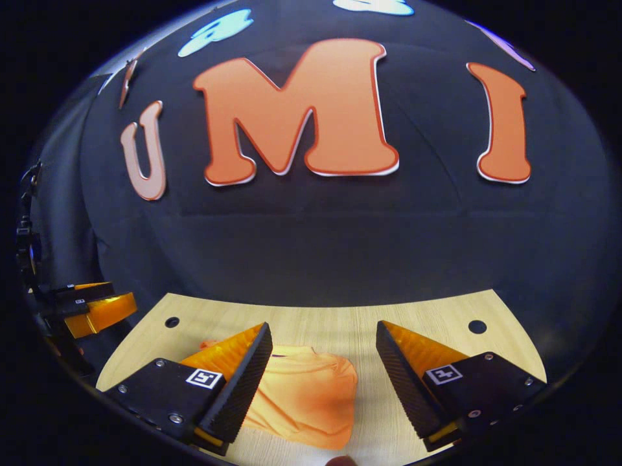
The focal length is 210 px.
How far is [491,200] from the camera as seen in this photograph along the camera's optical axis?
0.285 m

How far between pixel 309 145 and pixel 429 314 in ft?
1.614

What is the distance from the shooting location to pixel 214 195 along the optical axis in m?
0.376

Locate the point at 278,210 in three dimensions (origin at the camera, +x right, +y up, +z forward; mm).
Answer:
(-58, 47, 372)

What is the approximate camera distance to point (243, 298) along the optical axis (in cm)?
52.2

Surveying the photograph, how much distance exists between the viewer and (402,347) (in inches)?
3.59

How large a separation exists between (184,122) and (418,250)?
555 mm

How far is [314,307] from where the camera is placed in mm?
502

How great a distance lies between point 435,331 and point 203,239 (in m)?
0.589

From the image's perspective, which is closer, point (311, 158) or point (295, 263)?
point (311, 158)

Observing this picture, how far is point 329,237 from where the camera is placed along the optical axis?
1.273ft

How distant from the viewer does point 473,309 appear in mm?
382

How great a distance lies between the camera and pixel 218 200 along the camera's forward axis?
0.382 m

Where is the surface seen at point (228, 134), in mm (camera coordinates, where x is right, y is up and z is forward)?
(-145, 195, 306)

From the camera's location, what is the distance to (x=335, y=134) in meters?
0.284

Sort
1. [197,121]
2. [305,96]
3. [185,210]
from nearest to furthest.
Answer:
[305,96]
[197,121]
[185,210]

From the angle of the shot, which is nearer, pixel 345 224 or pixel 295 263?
pixel 345 224

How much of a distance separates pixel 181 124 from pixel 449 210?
55.2 cm

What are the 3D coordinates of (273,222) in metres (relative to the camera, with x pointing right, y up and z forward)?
(-0.070, 0.022, 0.388)

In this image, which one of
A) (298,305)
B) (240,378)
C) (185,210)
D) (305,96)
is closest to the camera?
(240,378)

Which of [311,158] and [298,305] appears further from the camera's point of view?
[298,305]

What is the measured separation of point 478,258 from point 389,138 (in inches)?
14.22

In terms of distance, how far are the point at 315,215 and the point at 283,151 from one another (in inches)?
5.38
